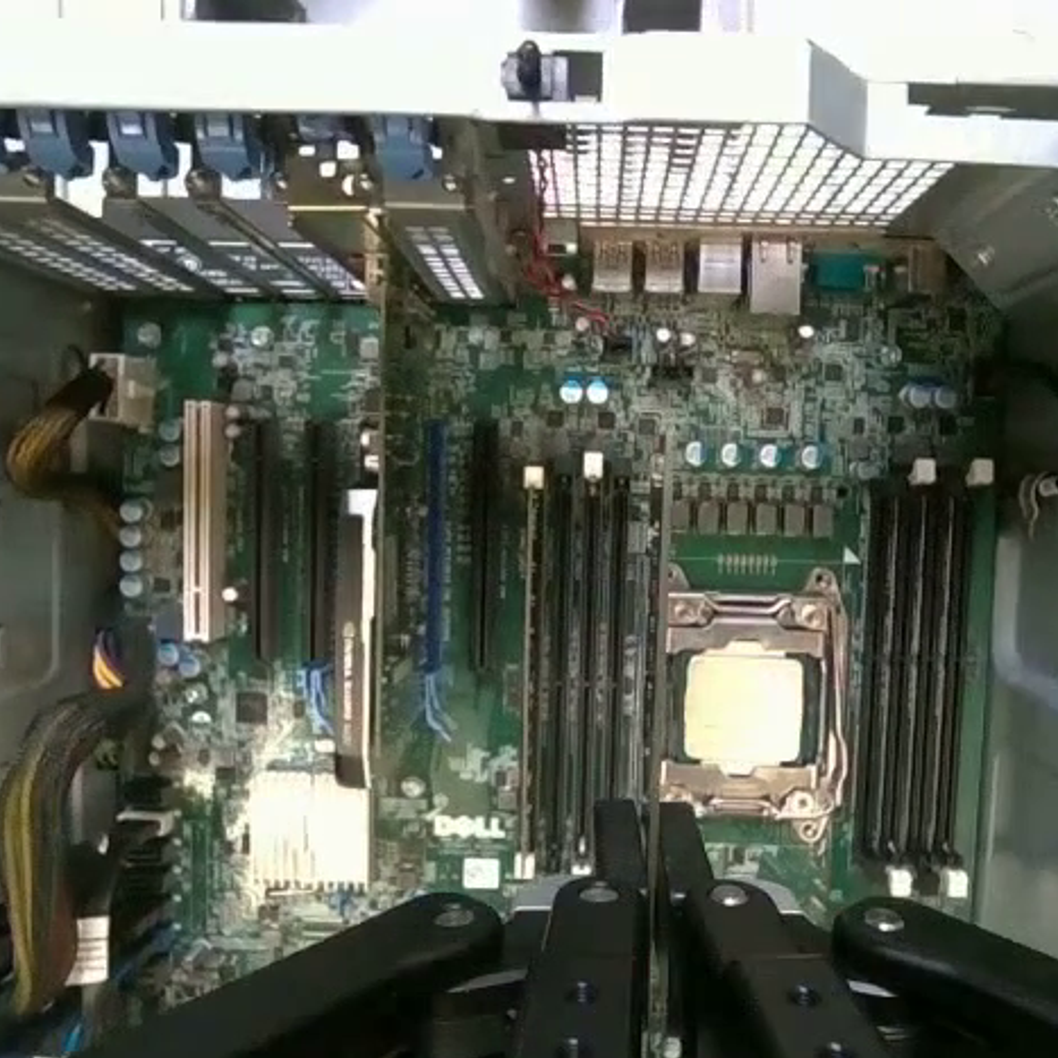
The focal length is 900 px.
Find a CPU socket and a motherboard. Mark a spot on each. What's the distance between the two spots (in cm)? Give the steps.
CPU socket: pixel (753, 701), depth ≈ 32.4 cm
Motherboard: pixel (306, 683), depth ≈ 32.2 cm
Offset in the image plane ≈ 16.2 cm
Depth offset = 32.4 - 32.2 = 0.2 cm
Distance = √(offset in the image plane² + depth offset²) = √(16.2² + 0.2²) = 16.2 cm
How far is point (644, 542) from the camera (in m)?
0.328
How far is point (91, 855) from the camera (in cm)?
31.1
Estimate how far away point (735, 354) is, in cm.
32.1
